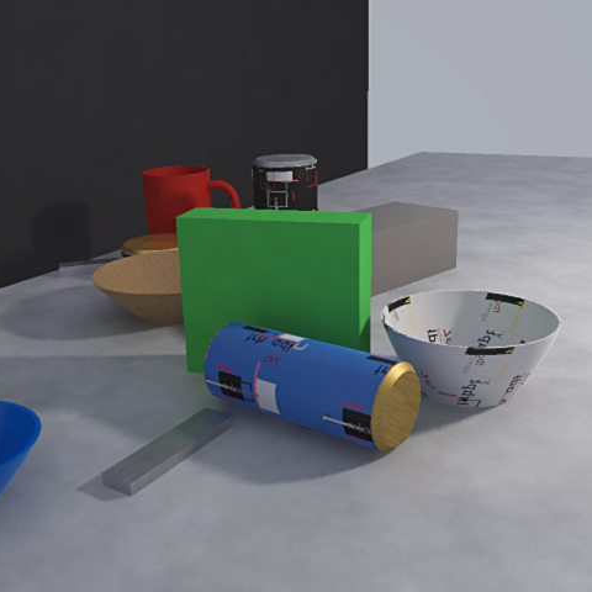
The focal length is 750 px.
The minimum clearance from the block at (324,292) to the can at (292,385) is 0.2 in.
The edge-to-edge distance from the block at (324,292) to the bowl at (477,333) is 0.4 in.
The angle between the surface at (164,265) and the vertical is 43°.
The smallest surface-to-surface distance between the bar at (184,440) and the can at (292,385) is 0.5 in.
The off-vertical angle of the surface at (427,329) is 26°.
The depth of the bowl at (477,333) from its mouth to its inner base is 1.7 in.
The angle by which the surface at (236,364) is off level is 64°.
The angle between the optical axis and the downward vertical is 72°.
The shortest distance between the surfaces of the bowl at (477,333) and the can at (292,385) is 1.0 in.
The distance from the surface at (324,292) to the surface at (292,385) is 3.3 in.
